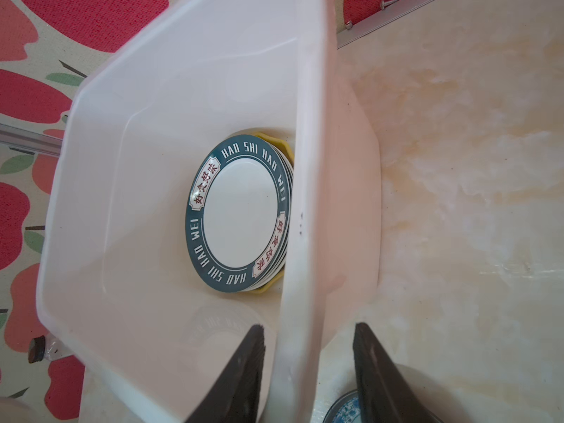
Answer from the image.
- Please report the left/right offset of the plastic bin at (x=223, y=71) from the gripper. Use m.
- Looks like 0.077 m left.
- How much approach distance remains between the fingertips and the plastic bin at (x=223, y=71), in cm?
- About 18.2 cm along the axis.
